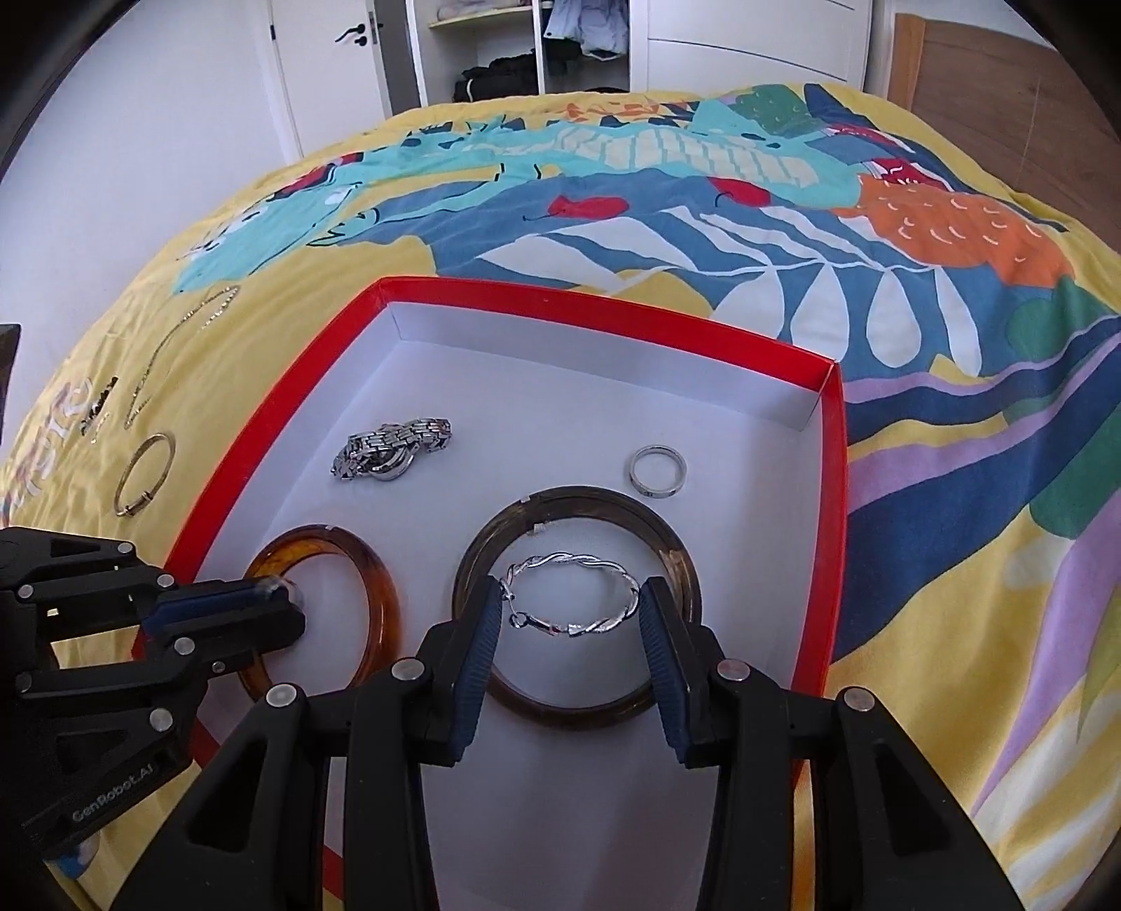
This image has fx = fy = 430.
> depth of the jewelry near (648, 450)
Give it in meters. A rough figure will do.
Somewhere near 0.16 m.
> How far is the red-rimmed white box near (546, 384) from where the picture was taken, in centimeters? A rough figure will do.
It's roughly 18 cm from the lens.
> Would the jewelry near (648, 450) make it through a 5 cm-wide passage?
Yes.
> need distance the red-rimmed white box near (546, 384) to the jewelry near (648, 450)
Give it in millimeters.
About 52 mm, straight-line.
